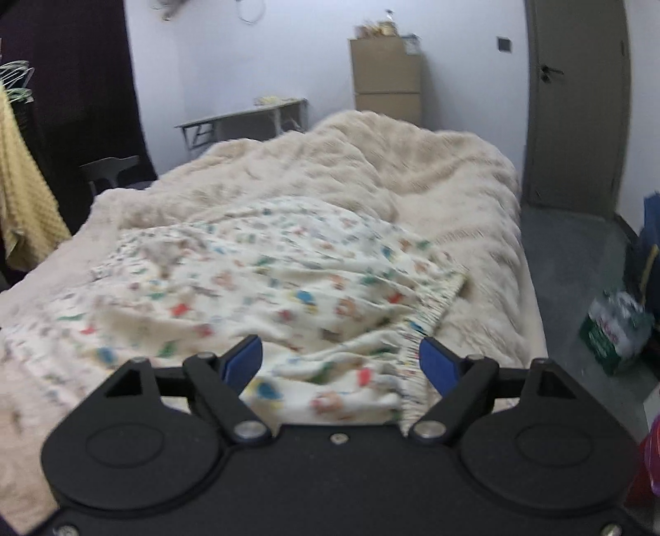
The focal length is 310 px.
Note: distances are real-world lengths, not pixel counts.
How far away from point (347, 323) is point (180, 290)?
0.153m

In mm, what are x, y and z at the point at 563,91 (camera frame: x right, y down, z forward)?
(1432, -1149, 1319)

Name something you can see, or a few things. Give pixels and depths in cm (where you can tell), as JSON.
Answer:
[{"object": "yellow towel", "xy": [25, 198]}, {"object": "dark chair", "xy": [111, 169], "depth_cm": 132.4}, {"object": "garment", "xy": [256, 280], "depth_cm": 27.6}, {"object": "door", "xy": [578, 103], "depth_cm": 131.4}, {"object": "fluffy cream blanket", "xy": [413, 173], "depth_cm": 71.6}, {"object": "grey table", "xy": [248, 120]}]

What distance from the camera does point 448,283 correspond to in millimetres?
344

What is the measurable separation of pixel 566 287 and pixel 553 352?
1.477ft

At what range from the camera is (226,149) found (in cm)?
133.7

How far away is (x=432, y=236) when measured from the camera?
47.4 cm

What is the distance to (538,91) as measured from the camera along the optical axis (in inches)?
55.24

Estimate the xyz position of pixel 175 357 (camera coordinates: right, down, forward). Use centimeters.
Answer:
(-11.5, 6.1, 18.4)

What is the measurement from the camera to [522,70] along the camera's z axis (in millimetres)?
1379

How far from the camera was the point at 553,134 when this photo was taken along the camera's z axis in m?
1.523

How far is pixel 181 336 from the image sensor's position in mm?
191

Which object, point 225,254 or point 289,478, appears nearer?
point 289,478

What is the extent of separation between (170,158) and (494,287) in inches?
113.42

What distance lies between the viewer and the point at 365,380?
190mm

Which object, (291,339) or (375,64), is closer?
(291,339)

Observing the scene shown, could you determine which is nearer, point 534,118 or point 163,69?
point 534,118

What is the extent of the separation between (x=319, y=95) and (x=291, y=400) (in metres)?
2.253
